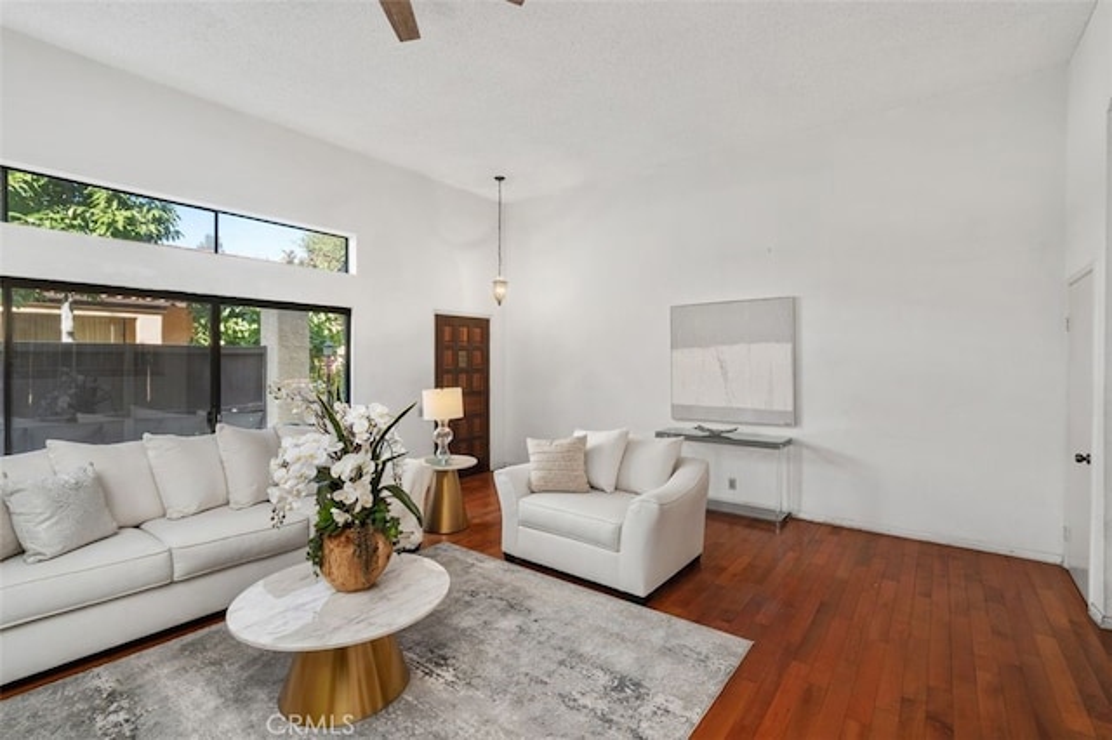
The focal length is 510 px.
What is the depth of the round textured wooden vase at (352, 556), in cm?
210.2
